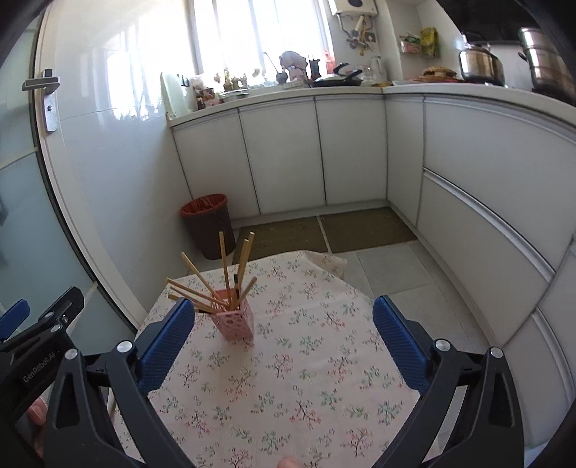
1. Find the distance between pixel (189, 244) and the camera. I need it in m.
I'd estimate 1.184 meters.
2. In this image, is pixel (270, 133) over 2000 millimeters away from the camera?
nope
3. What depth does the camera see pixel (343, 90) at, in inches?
Looks like 37.3 inches.
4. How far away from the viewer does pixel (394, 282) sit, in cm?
It's roughly 85.1 centimeters from the lens.
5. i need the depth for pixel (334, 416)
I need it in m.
About 0.285 meters from the camera.
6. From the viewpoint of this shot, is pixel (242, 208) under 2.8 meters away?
yep
